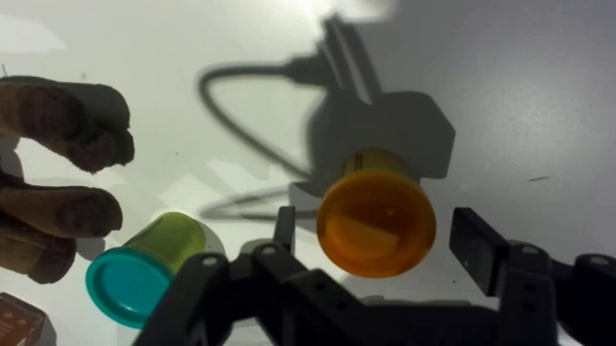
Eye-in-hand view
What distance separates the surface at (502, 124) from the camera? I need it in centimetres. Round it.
18
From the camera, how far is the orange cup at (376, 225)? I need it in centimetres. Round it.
16
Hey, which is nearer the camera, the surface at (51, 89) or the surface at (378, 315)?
surface at (378, 315)
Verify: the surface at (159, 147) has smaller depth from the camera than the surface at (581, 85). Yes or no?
no
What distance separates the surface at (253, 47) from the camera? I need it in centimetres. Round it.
18
